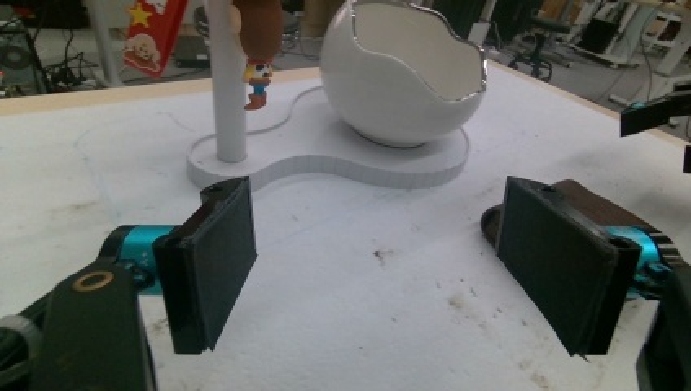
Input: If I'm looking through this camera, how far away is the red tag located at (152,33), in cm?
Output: 17.0 cm
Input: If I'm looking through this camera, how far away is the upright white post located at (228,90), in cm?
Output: 21.4 cm
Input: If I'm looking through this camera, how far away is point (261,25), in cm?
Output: 17.0 cm
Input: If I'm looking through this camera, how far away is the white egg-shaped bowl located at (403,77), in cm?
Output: 23.4 cm
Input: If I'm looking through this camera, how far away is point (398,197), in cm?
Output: 26.8 cm
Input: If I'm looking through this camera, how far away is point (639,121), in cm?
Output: 30.5 cm
